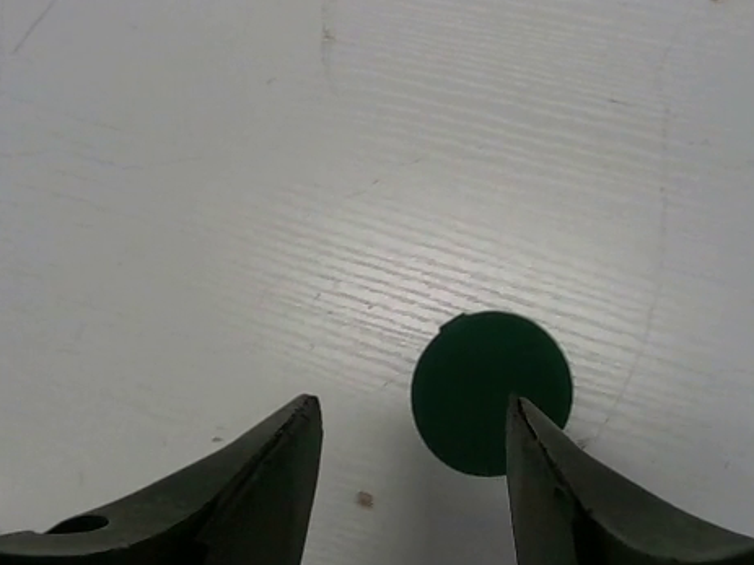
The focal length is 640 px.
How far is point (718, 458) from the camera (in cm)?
20.4
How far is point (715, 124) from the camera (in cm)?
21.0
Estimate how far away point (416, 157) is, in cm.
21.9
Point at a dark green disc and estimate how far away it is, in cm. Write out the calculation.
Location: (487, 357)
Opposite edges: (424, 440), (551, 337)
Apparent span = √((551 − 424)² + (440 − 337)²) = 164 px
Physical span ≈ 5.4 cm
Depth = focal length × physical span / apparent span = 640 × 5.4 / 164 = 21.1 cm
